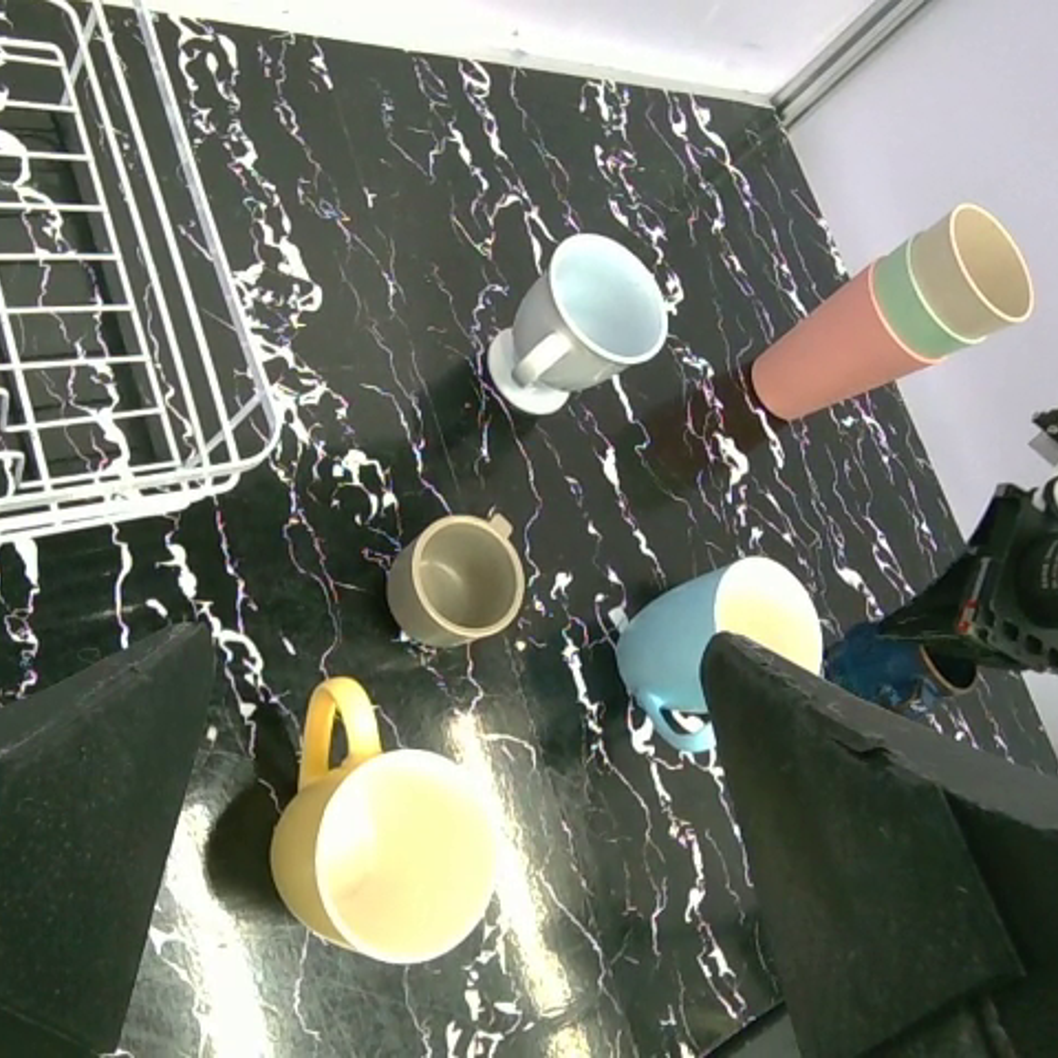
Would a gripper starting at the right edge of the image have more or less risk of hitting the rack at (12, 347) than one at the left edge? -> less
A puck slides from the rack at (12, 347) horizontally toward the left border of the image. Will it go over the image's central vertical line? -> no
